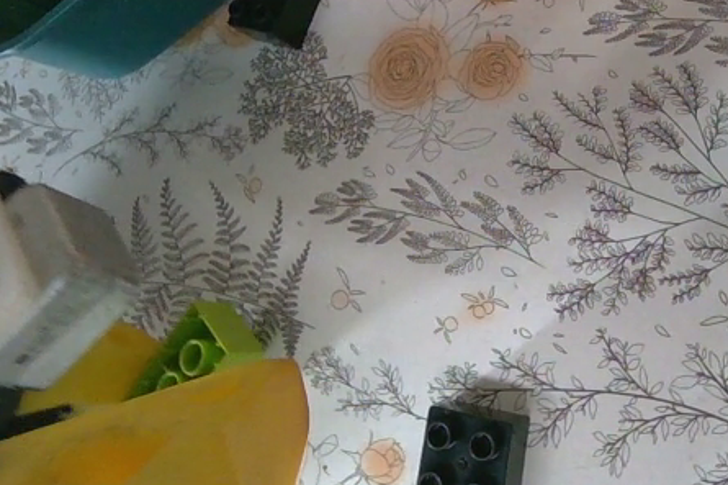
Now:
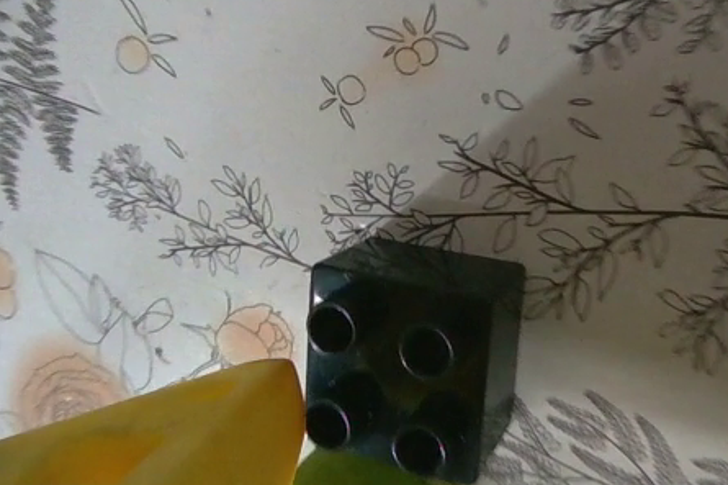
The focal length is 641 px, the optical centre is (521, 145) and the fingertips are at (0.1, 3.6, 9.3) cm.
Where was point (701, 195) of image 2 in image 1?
[612, 383]
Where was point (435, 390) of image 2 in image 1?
[484, 471]
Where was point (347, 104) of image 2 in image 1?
[448, 331]
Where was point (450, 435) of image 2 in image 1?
out of view
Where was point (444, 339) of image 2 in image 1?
[490, 439]
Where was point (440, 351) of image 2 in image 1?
[488, 446]
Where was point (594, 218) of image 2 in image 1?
[563, 393]
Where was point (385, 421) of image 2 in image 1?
out of view
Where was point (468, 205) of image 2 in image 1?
[503, 384]
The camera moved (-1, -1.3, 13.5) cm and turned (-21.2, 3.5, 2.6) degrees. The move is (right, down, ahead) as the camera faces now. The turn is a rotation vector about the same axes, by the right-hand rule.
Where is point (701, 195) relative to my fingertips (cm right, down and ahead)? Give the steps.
Same point in image 1: (612, 383)
Lens distortion: small
Corrected for the turn = (612, 383) rotated by (21.2, -3.5, -2.6) degrees = (572, 132)
Disparity in x = 572 - 701 = -129 px
Pixels from centre = 572 - 521 = 51 px
Depth = (focal length * move right - pixels from centre * move ahead) / disparity = (641 * (-1) - 51 * 13.5) / (-129) = (-641 - 688.5) / (-129) = -1329.5 / (-129) = 10.3 cm
Right of the camera = (x - centre x) * depth / focal length = (701 - 521) * 10.3 / 641 = 2.9 cm
Down from the camera = (y - centre y) * depth / focal length = (195 - 145) * 10.3 / 641 = 0.8 cm
Offset = (right, down, depth) - fingertips = (2.9, 0.8, 10.3) - (0.1, 3.6, 9.3) = (2.8, -2.8, 1.0) cm
Would closing now pinch that exact spot? no
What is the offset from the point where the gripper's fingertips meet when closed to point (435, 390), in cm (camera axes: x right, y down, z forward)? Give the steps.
Same point in image 1: (484, 471)
Lens distortion: small
Corrected for the turn = (484, 471) rotated by (21.2, -3.5, -2.6) degrees = (458, 212)
Disparity in y = 212 - 390 = -178 px
Pixels from centre = 212 - 145 = 67 px
Depth = (focal length * move down - pixels from centre * move ahead) / disparity = (641 * (-1.3) - 67 * 13.5) / (-178) = (-833.3 - 904.5) / (-178) = -1737.8 / (-178) = 9.8 cm
Right of the camera = (x - centre x) * depth / focal length = (435 - 521) * 9.8 / 641 = -1.3 cm
Down from the camera = (y - centre y) * depth / focal length = (390 - 145) * 9.8 / 641 = 3.7 cm
Offset = (right, down, depth) - fingertips = (-1.3, 3.7, 9.8) - (0.1, 3.6, 9.3) = (-1.4, 0.1, 0.5) cm
Would closing now pinch that exact spot? yes
